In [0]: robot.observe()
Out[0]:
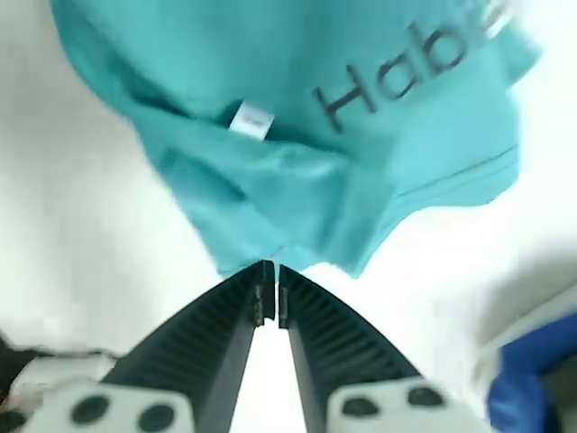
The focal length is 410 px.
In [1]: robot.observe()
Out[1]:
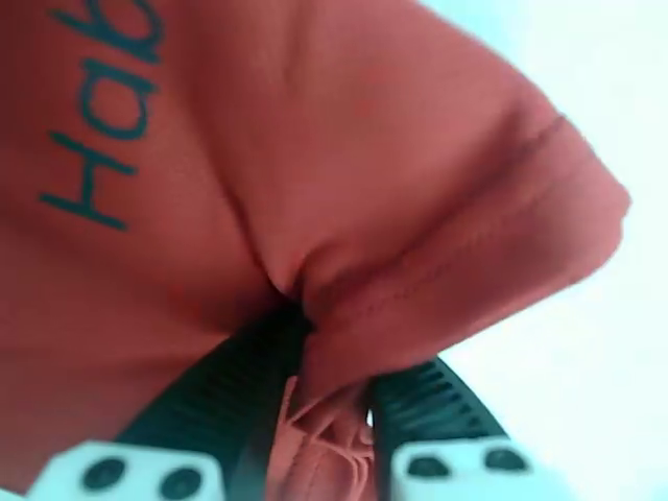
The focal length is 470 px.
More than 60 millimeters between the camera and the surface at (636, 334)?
yep
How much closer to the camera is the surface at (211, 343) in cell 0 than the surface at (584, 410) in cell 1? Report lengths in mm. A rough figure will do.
38 millimeters
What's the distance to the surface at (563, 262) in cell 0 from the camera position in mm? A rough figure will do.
~200 millimeters
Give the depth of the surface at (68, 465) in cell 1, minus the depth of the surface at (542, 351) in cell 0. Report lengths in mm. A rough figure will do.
-116 millimeters
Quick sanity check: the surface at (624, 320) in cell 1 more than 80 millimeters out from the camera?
yep
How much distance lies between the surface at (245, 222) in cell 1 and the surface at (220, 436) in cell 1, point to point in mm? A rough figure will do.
~44 millimeters
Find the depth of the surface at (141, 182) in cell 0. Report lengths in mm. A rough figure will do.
~192 millimeters
